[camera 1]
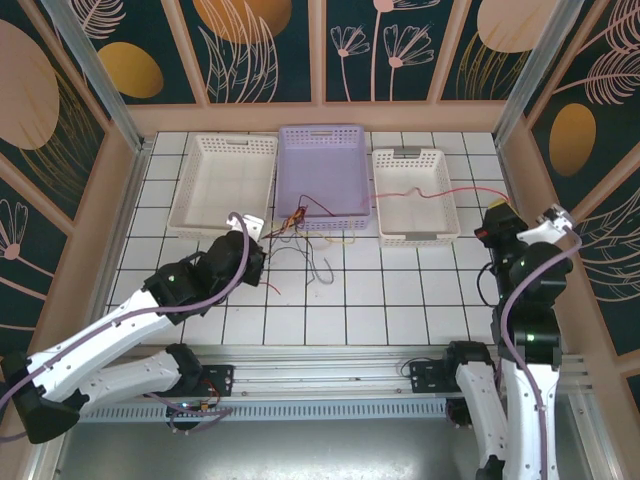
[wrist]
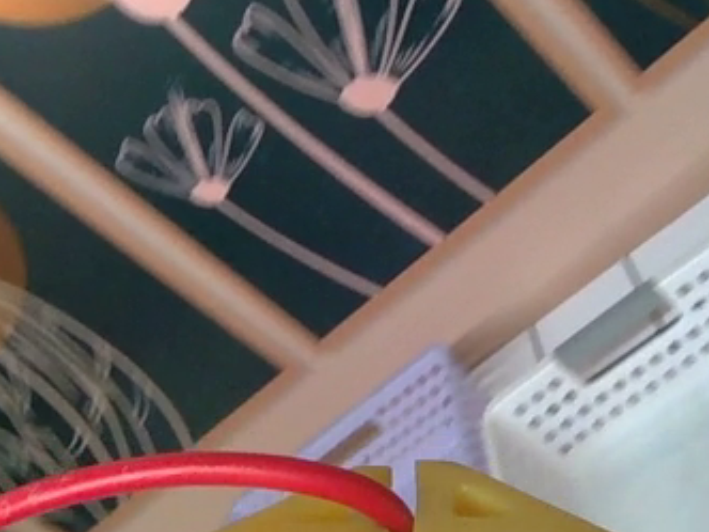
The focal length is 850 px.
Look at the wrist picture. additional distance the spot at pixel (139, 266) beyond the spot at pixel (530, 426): 14.0 cm.
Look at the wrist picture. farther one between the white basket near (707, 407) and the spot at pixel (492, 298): The spot at pixel (492, 298).
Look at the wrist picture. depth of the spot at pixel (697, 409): 53.8 cm.
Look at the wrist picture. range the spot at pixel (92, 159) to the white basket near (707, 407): 47.5 cm.
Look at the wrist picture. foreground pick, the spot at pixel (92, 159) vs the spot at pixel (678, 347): The spot at pixel (678, 347).
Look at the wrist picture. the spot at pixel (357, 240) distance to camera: 69.7 cm.
